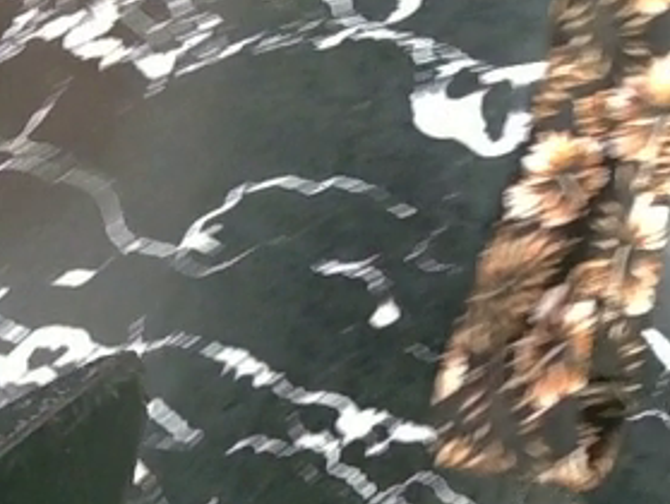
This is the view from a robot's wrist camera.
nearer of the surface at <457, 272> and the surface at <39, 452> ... the surface at <39, 452>
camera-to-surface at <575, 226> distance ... 9.3 inches
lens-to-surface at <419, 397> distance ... 9.9 inches
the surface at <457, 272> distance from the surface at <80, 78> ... 5.0 inches
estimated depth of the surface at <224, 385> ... 10.6 inches
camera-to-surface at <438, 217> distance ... 9.8 inches
